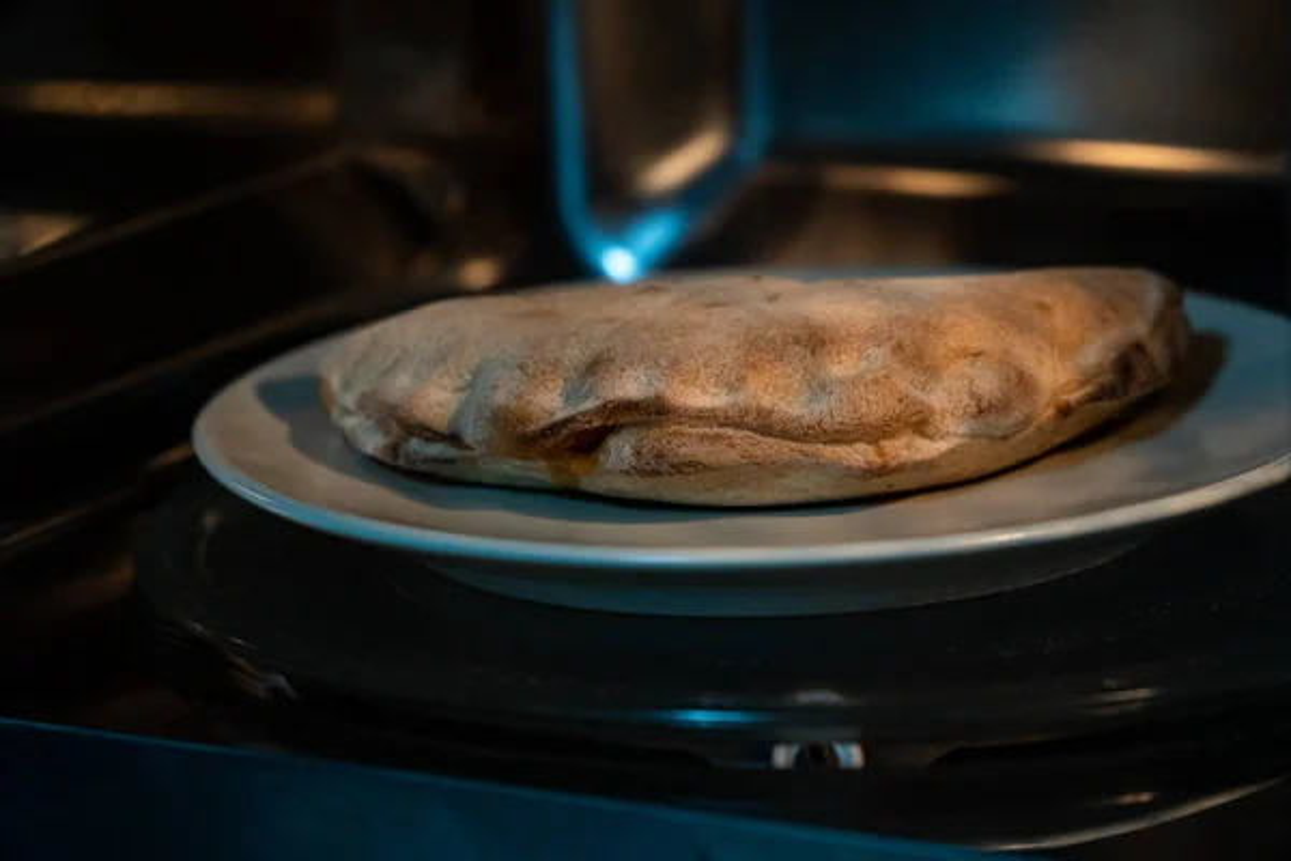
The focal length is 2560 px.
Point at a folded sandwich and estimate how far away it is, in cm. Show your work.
Location: (754, 379)
Opposite edges: (328, 405), (1180, 360)
Span in pixels = √((1180 - 328)² + (405 - 360)²) = 853 px
True span ≈ 18.5 cm
Depth = focal length × true span / span in pixels = 2560 × 18.5 / 853 = 55.5 cm
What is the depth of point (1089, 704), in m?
0.483
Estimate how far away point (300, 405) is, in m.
0.628
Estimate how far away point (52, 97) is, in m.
0.727
